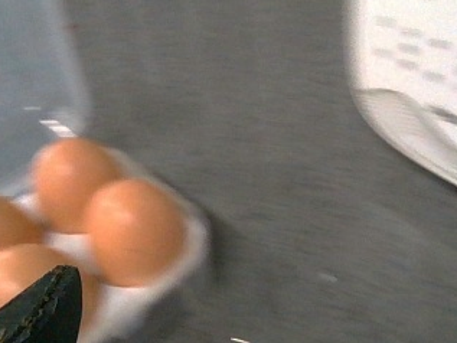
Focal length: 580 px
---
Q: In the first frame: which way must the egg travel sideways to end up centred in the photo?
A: right
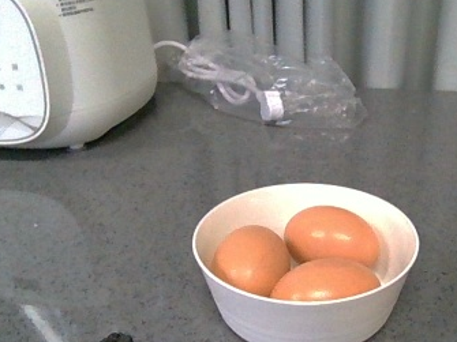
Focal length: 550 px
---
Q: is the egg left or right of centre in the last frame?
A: right
